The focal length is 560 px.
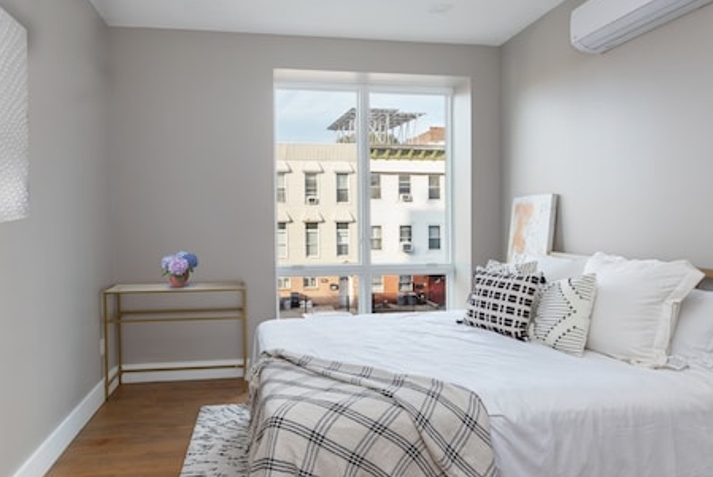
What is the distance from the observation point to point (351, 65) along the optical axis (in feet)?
14.5

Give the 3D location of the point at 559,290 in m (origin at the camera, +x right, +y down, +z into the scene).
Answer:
(0.98, 0.25, 2.75)

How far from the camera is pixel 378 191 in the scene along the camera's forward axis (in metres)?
4.80

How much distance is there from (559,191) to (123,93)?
320 centimetres

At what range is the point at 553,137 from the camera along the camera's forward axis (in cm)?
393

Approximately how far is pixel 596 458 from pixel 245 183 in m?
3.13

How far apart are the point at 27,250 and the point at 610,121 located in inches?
125

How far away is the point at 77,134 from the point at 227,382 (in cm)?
205

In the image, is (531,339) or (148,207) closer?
(531,339)

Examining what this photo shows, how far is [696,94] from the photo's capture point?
273 cm

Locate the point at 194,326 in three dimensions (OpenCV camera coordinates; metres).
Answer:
(-1.26, 0.68, 4.23)

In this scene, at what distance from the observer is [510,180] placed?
454 centimetres

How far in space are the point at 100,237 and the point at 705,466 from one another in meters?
3.58

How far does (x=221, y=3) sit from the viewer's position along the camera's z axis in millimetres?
3680

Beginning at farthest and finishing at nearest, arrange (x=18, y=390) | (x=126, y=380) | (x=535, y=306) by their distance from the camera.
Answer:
(x=126, y=380), (x=535, y=306), (x=18, y=390)

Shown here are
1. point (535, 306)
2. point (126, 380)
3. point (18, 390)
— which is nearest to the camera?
point (18, 390)

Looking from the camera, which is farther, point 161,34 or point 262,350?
point 161,34

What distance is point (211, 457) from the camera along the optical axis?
2.77 metres

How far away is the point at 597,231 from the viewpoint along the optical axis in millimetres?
3449

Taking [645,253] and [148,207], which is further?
[148,207]

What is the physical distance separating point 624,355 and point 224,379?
9.47 feet

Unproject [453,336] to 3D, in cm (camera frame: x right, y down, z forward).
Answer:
(49, 50, 287)

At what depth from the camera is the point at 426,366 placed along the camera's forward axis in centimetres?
226
